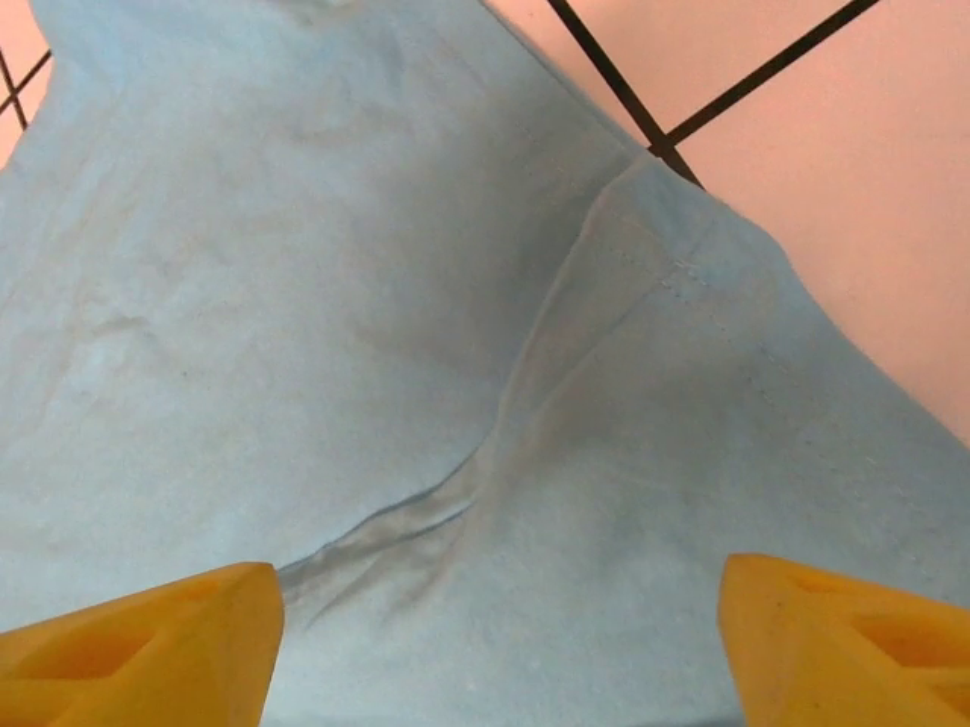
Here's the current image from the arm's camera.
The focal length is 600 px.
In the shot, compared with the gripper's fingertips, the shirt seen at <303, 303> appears higher.
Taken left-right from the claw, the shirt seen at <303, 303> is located 0.059 m to the left.
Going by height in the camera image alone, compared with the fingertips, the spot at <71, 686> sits lower.
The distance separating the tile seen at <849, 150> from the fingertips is 0.122 m.
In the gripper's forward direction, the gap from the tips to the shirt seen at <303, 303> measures 0.110 m.
